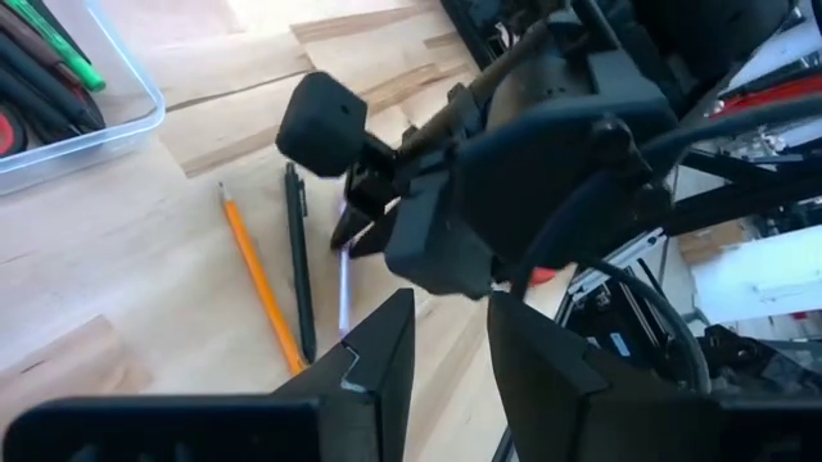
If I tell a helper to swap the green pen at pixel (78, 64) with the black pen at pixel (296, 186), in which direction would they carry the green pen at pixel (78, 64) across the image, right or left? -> right
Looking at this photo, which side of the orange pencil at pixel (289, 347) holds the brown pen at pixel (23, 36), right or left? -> left
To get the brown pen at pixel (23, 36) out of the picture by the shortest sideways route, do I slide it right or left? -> left
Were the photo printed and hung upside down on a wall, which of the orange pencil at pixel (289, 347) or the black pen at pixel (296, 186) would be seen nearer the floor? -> the black pen
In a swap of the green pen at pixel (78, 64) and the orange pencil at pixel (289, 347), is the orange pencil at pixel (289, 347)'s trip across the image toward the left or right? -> left
